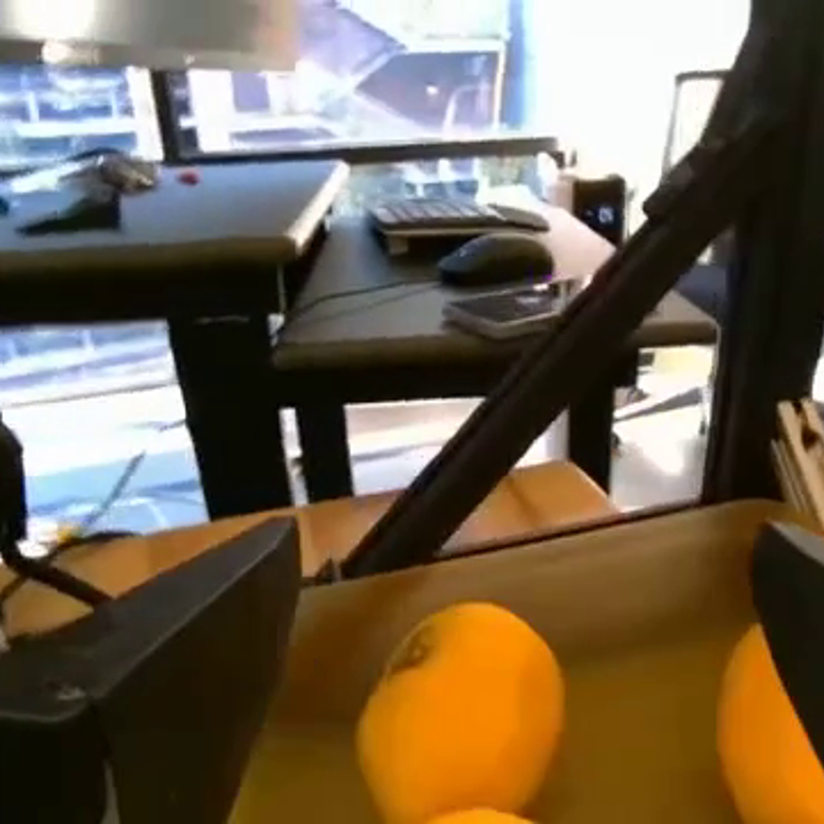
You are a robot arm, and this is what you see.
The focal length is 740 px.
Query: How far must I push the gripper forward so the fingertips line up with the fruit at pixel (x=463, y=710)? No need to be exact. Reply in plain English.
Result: In the gripper's forward direction, the gap from the tips to the fruit at pixel (x=463, y=710) measures 9cm.
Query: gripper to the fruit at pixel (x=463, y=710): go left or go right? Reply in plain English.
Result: The fruit at pixel (x=463, y=710) is positioned to the gripper's left.
